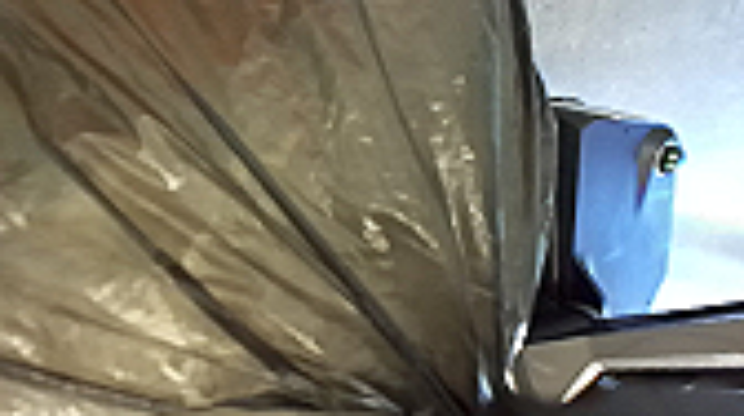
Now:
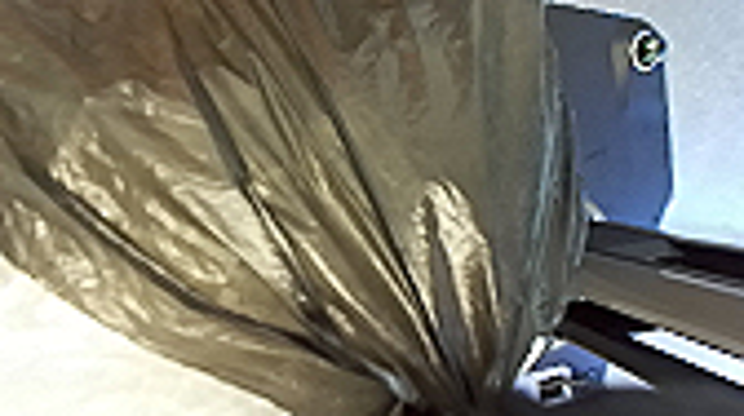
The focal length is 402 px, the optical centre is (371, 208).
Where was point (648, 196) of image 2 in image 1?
[645, 285]
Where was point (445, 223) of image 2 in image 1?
out of view
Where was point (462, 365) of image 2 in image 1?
out of view
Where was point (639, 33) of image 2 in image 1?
[664, 143]
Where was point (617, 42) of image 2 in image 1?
[644, 151]
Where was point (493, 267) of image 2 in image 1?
out of view
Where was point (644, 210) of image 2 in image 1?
[640, 297]
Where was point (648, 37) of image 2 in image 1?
[671, 149]
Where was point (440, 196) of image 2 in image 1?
out of view
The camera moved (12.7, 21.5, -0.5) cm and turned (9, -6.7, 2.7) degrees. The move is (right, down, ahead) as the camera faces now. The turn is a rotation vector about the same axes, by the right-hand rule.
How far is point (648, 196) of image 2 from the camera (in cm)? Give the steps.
Same point in image 1: (645, 285)
Lens distortion: small
With the camera's turn undone = (645, 285) rotated by (-9, 6.7, -2.7) degrees = (741, 348)
Disparity in y = 348 - 196 = 152 px
Pixels from centre = 348 - 208 = 140 px
Depth = (focal length * move down - pixels from centre * move ahead) / disparity = (402 * 21.5 - 140 * (-0.5)) / 152 = (8643 - (-70)) / 152 = 8713 / 152 = 57.3 cm
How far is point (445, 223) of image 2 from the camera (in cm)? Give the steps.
Same point in image 1: out of view, so can't triangulate
Depth by eye ≈ 12.4 cm
